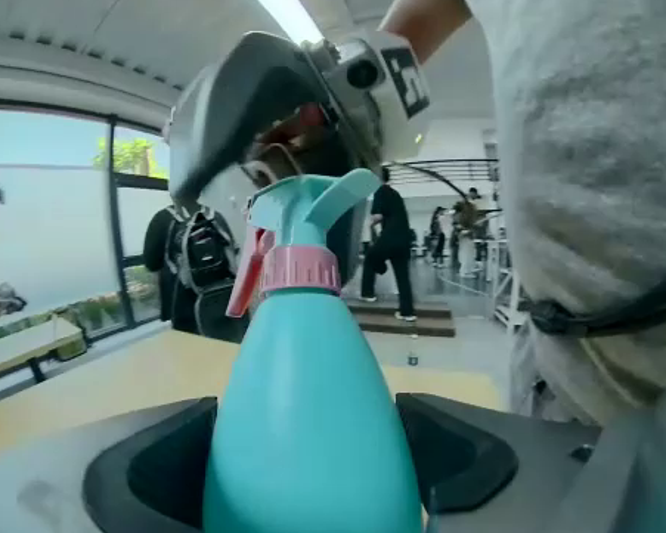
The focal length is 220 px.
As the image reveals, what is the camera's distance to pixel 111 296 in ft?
5.327

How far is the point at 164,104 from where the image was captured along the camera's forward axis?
187.6 centimetres

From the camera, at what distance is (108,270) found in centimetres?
161.6

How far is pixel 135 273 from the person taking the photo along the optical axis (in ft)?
6.238

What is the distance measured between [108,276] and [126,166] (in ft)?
4.143

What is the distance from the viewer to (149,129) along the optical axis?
6.686 ft

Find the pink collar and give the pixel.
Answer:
(297, 270)

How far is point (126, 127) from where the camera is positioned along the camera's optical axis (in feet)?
5.672

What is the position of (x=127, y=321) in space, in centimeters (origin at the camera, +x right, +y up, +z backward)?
(-218.7, -54.7, -176.2)

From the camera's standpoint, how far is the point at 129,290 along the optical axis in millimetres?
1818

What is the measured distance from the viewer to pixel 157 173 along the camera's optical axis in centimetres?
219.5

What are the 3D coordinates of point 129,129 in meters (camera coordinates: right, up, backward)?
(-2.272, 1.682, -1.771)
